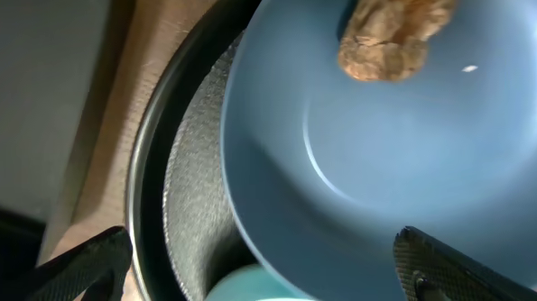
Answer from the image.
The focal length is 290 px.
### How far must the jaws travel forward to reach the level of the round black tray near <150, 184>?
Approximately 2.7 inches

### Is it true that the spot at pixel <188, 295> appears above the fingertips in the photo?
No

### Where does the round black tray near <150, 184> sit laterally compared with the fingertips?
Left: 2.5 inches

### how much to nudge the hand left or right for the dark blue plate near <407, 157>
Right: 3.4 inches

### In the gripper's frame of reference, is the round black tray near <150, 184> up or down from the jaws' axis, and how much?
Down: 1.0 inches

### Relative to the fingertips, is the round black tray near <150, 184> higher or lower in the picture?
Higher

